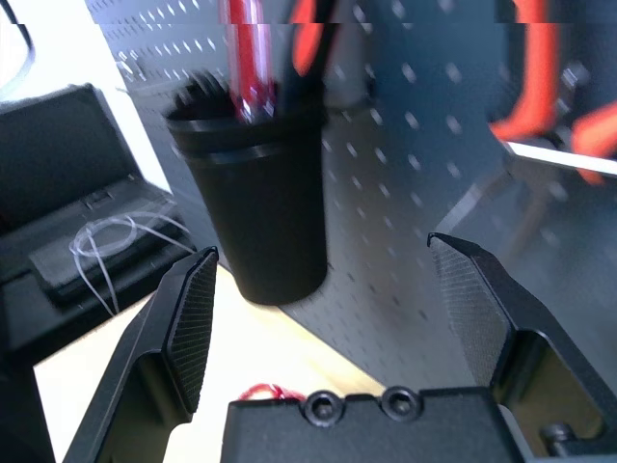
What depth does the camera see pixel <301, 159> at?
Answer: 18.1 centimetres or so.
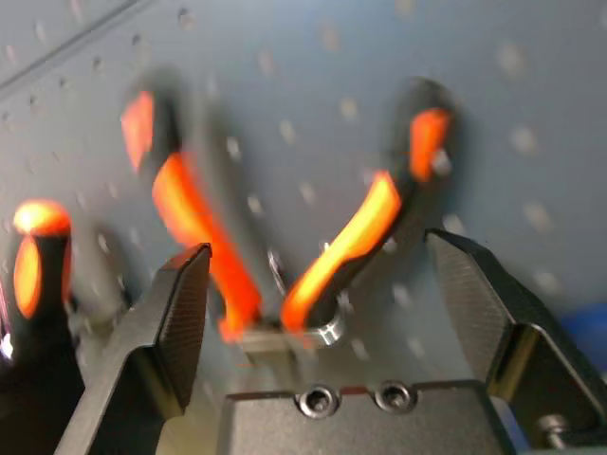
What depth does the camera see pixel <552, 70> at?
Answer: 12.7 centimetres or so.
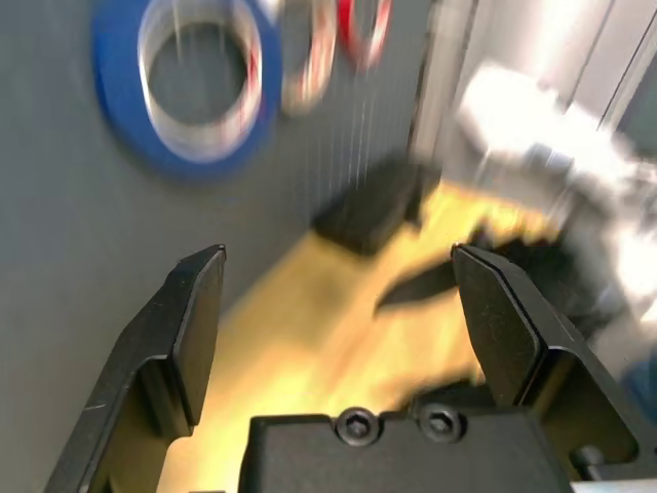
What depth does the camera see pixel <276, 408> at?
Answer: 31.9 centimetres or so.
